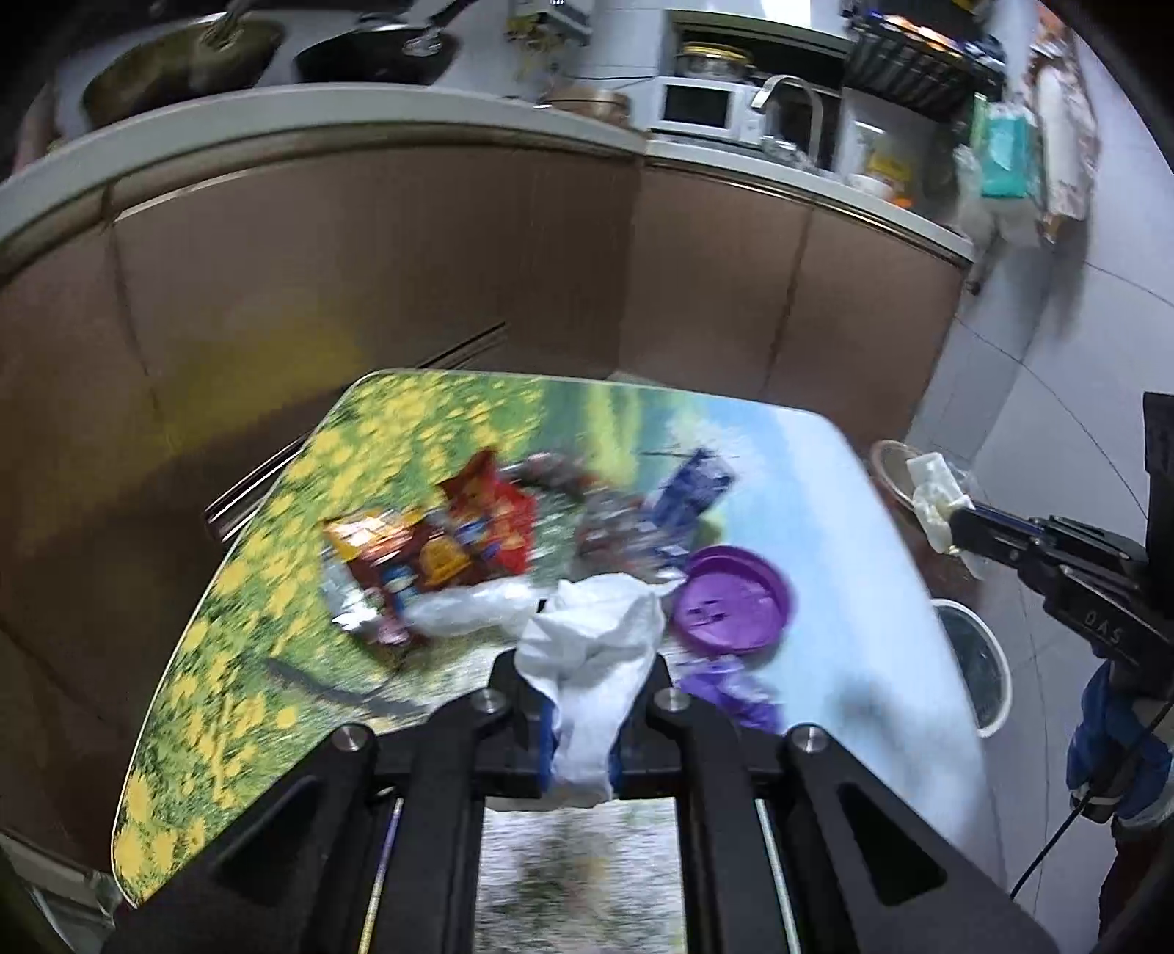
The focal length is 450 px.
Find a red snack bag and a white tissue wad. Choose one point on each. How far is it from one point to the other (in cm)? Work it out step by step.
Red snack bag: pixel (491, 511), depth ≈ 29.6 cm
White tissue wad: pixel (588, 650), depth ≈ 8.9 cm
Difference across the image ≈ 6.5 cm
Depth difference = 29.6 - 8.9 = 20.7 cm
Distance = sqrt(difference across the image^2 + depth difference^2) = sqrt(6.5^2 + 20.7^2) = 21.7 cm
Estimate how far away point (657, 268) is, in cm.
112.7
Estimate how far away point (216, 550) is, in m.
0.36
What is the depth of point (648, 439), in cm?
43.2
